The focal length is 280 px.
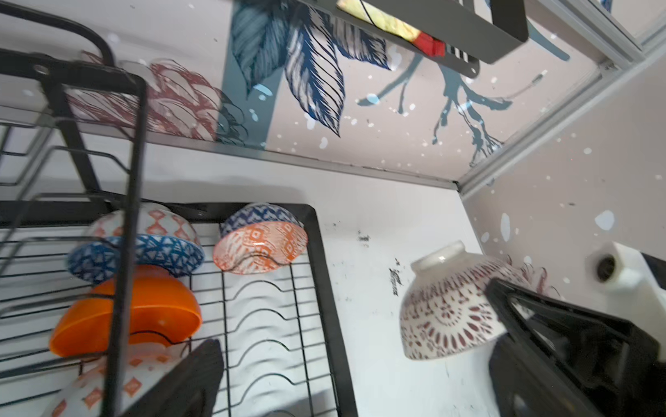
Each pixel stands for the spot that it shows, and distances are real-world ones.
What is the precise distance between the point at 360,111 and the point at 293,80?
14.2 centimetres

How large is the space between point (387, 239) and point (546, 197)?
1.256 ft

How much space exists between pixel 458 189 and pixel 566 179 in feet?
0.88

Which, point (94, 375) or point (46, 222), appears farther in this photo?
point (46, 222)

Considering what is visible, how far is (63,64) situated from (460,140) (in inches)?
25.89

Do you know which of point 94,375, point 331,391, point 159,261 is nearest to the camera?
point 94,375

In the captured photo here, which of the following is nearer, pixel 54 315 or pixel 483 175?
pixel 54 315

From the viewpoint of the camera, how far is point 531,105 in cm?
56.0

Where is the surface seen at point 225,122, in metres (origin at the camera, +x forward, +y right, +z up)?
(0.493, -0.186, 0.142)

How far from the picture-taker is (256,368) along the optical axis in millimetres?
367

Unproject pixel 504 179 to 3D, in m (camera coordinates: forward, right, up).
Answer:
(0.683, 0.449, 0.071)

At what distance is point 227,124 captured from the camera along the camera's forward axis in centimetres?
49.8

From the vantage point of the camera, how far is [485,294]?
17.8 centimetres

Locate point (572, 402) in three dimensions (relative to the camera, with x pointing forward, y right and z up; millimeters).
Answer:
(63, 56, -42)

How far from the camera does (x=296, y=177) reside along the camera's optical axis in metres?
0.53

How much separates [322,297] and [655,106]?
25.30 inches

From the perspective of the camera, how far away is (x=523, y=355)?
0.259 feet

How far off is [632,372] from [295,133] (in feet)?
1.68

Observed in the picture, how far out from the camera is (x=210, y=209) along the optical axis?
37.5cm

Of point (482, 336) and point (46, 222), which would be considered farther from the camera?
point (46, 222)

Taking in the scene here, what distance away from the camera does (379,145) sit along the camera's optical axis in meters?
0.61

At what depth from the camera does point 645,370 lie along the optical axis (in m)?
0.14

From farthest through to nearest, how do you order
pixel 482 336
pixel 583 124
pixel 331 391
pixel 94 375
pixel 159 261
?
pixel 583 124 → pixel 331 391 → pixel 159 261 → pixel 94 375 → pixel 482 336
